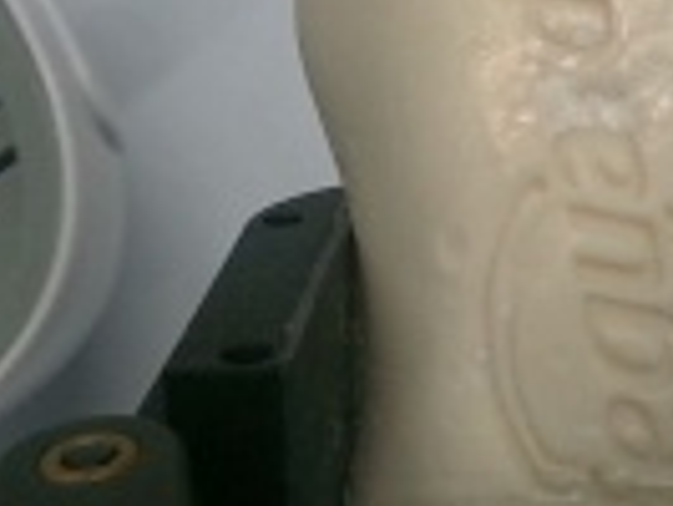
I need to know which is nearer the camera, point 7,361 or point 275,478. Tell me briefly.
point 275,478

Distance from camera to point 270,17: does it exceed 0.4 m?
nope

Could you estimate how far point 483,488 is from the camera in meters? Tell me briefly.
Depth: 0.076 m.

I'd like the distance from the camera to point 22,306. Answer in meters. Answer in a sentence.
It's roughly 0.149 m from the lens.

